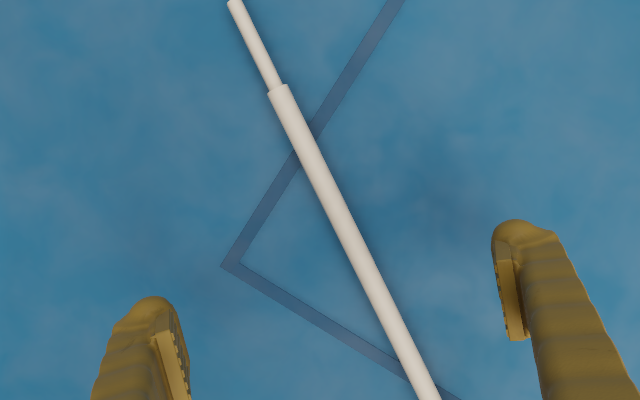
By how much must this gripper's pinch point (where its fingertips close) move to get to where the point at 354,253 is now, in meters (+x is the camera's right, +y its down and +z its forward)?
(0.011, -0.016, 0.044)

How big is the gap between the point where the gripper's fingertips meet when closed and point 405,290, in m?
0.073

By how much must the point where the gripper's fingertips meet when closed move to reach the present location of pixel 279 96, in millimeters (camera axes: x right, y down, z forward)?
(-29, -99, 32)

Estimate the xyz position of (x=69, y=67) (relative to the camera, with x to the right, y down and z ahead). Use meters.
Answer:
(-0.136, -0.072, 0.272)

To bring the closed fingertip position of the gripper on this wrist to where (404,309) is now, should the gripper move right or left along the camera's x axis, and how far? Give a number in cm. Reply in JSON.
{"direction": "right", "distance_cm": 4.1}

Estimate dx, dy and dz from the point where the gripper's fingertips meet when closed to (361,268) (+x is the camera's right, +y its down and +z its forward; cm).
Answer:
(1.5, -0.8, 4.6)

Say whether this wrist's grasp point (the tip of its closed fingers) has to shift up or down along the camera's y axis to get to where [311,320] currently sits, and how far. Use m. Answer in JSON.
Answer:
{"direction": "down", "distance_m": 0.024}

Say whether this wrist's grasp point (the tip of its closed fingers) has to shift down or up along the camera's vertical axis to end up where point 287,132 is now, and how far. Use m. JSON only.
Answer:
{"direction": "up", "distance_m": 0.081}

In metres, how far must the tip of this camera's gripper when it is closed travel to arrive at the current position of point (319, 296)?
0.062

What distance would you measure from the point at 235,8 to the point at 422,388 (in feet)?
0.758

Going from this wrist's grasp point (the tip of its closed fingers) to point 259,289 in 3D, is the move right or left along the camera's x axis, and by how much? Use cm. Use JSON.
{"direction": "left", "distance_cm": 4.3}

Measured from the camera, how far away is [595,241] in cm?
28.3

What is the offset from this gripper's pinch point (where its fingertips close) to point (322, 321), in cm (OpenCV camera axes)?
(-0.6, 2.5, 6.2)

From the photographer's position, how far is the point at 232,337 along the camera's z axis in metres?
0.294

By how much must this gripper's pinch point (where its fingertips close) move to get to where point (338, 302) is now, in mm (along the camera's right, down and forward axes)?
(3, 14, 61)

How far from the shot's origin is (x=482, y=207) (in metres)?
0.280

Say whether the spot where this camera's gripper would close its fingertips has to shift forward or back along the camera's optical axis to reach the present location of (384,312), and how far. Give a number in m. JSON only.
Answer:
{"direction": "forward", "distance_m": 0.049}

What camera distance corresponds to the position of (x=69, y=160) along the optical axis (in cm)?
28.0
